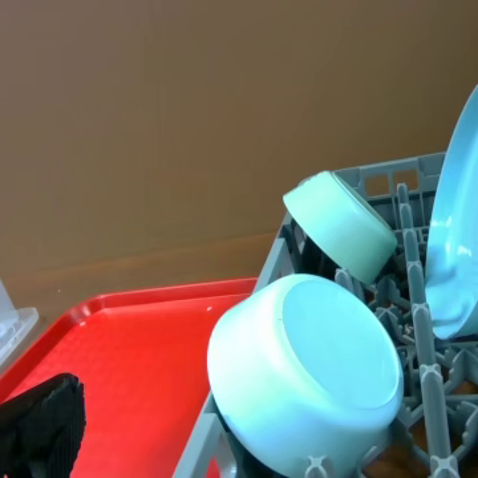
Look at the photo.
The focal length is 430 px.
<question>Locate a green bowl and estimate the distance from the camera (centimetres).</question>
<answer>341,223, 36 cm</answer>
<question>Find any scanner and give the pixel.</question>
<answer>Not found.</answer>
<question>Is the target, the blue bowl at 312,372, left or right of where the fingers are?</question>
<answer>Right.</answer>
